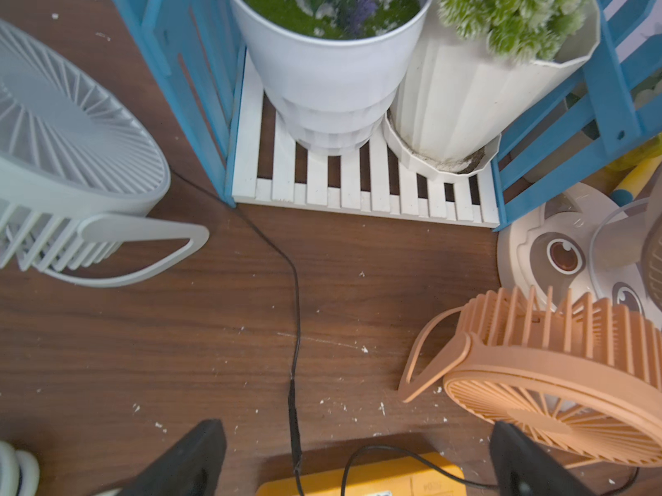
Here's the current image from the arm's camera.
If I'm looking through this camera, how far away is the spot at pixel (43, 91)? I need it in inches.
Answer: around 6.7 inches
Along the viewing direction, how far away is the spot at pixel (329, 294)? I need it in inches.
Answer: around 9.7 inches
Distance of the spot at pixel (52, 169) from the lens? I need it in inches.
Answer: around 5.8 inches
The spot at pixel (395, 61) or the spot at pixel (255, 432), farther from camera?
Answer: the spot at pixel (255, 432)
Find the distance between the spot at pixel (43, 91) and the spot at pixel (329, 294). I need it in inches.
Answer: around 8.2 inches
